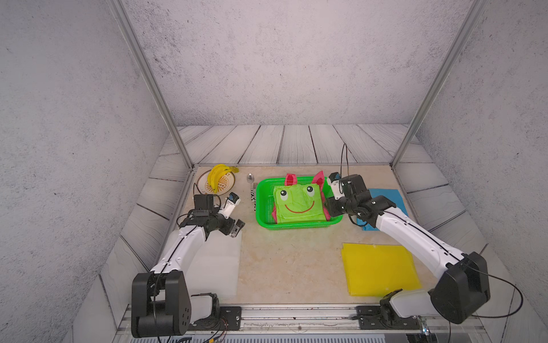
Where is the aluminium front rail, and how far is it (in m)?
(331, 317), 0.757 m
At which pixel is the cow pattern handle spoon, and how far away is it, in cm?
(251, 178), 115.9 cm
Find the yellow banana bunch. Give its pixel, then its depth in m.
(218, 171), 1.123 m
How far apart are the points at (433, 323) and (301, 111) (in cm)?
96.8
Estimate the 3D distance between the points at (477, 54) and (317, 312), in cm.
104.7
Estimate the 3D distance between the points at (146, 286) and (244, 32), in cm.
83.7
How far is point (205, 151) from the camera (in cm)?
120.5
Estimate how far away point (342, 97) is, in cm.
97.4
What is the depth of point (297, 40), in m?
0.803
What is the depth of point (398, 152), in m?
1.190
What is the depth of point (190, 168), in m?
1.265
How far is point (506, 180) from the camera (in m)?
0.647
